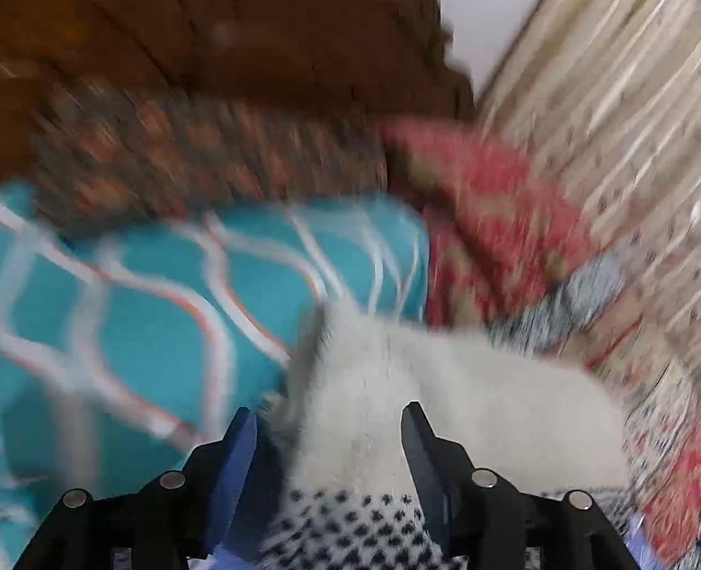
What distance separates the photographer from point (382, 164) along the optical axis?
0.528m

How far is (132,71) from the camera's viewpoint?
304 millimetres

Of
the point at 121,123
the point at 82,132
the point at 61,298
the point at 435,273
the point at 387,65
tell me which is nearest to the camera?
the point at 61,298

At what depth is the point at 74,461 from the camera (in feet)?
0.384

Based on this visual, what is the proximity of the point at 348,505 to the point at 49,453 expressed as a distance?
177 mm

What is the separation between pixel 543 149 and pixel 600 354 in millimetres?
830

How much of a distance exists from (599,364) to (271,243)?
0.564 metres

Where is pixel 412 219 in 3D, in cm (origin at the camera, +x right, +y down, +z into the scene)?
(9.6, -10.1, 51.8)

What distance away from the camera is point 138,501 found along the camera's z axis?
0.187ft

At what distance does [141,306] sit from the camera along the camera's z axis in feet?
0.624

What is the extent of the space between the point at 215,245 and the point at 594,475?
0.426 metres

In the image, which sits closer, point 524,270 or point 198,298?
point 198,298

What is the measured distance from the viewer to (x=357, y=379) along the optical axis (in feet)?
0.730

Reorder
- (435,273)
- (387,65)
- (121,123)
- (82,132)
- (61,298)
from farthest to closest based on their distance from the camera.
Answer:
(387,65)
(435,273)
(121,123)
(82,132)
(61,298)

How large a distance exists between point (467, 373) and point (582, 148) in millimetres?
1110

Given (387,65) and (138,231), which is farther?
(387,65)

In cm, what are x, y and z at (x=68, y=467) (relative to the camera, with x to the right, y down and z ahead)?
(-14.7, 9.0, 11.4)

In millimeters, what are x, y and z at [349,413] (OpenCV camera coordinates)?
(0, 80, 206)

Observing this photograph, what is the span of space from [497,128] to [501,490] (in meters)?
1.254

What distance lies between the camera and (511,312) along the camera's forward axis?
51.5cm

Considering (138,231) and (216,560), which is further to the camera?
(138,231)

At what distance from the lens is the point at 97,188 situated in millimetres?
228

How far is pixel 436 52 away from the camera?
0.689m
